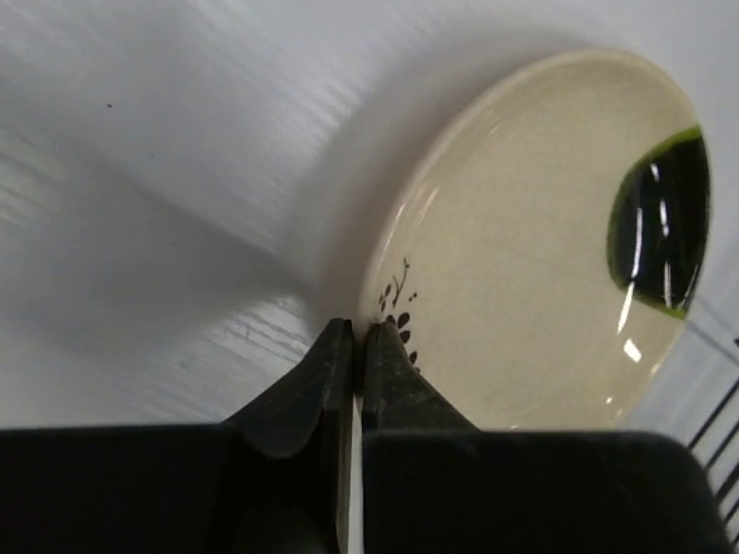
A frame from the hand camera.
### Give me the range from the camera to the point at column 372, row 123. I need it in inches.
5.9

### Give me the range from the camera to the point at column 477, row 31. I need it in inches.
5.9

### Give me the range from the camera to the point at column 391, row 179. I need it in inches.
6.2

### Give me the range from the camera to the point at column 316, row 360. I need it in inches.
4.4

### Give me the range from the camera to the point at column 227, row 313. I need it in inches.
6.0

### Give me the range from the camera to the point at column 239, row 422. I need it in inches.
3.2

